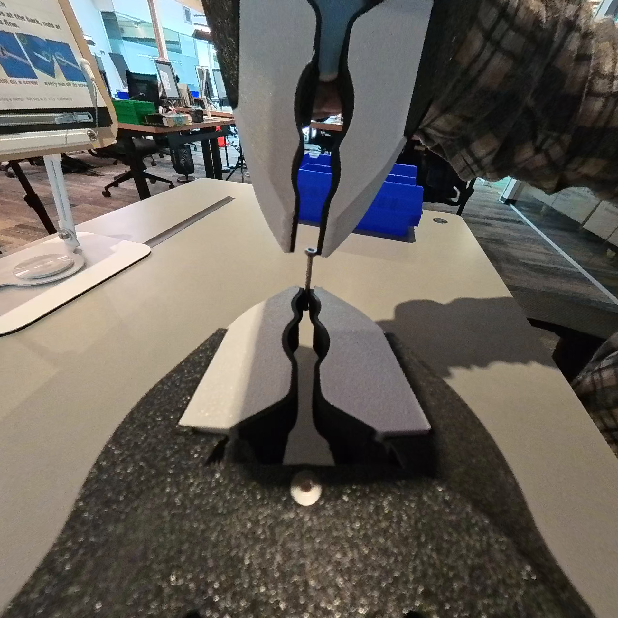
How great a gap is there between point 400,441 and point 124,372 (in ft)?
0.88

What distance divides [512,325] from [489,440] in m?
0.36

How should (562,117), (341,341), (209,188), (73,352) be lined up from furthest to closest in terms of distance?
(209,188) → (73,352) → (562,117) → (341,341)

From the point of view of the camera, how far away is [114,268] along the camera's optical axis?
37.2cm

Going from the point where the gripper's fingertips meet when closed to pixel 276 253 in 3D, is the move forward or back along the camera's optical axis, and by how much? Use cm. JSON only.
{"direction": "forward", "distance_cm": 30.8}

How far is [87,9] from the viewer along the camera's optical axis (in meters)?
4.66

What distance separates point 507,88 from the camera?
179mm

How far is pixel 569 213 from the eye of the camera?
8.678ft

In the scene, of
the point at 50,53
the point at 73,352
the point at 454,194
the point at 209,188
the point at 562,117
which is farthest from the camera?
the point at 454,194

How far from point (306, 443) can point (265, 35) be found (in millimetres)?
232

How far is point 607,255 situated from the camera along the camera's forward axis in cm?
228.4

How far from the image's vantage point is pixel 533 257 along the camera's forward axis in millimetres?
2292

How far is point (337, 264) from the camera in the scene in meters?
0.44

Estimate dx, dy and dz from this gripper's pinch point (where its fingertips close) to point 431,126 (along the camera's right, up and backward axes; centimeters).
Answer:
(9.8, 13.5, -6.2)

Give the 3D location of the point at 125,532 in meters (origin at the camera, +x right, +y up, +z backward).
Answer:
(-0.031, -0.037, -0.043)

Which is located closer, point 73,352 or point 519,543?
point 519,543

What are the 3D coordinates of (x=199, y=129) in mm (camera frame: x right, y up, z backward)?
(-1020, 1672, -2420)

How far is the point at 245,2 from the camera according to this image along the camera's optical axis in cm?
8.6

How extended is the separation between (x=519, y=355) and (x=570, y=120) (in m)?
0.23

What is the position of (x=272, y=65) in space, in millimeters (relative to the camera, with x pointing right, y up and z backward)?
(-13, 86, -91)

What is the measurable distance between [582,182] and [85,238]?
2.180 feet

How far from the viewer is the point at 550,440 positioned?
0.22 m

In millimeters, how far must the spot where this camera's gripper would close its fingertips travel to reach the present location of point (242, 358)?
69

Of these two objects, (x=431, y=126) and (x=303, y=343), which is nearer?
(x=431, y=126)

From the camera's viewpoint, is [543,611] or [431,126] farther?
[431,126]

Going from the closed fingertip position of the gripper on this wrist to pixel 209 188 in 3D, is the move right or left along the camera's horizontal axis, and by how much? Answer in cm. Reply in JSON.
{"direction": "left", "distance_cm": 27.4}

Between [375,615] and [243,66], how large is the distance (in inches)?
5.63
